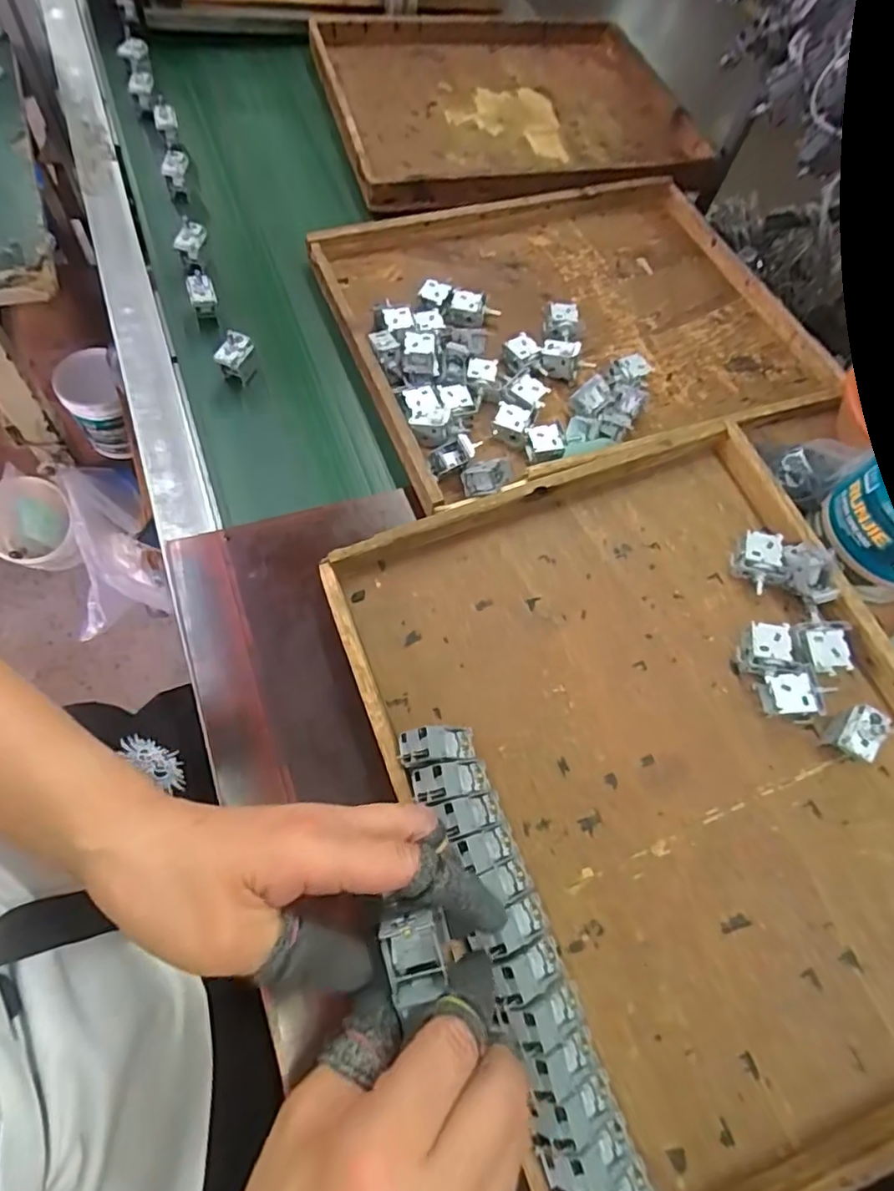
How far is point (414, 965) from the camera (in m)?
0.236
